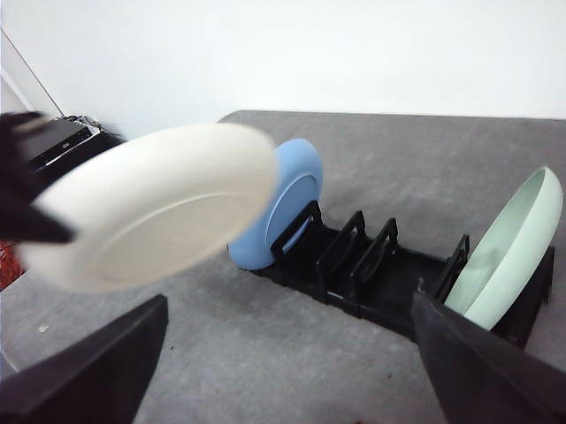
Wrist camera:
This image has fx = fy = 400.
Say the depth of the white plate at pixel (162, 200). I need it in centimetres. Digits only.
26.4
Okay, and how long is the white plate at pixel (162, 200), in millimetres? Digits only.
186
